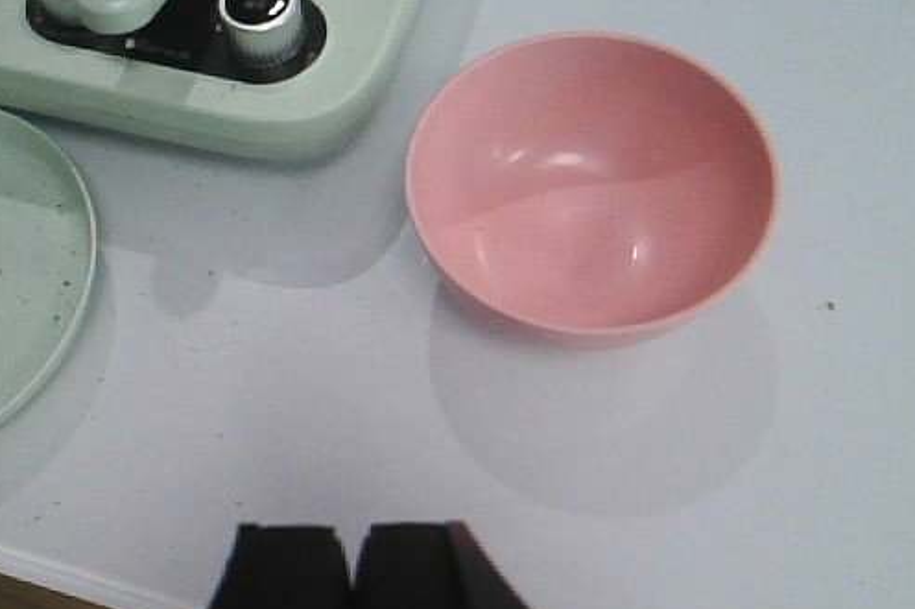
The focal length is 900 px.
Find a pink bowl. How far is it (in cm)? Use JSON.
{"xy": [591, 176], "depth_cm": 38.0}
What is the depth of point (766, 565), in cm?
32.9
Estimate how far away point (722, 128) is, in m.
0.347
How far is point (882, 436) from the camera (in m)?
0.345
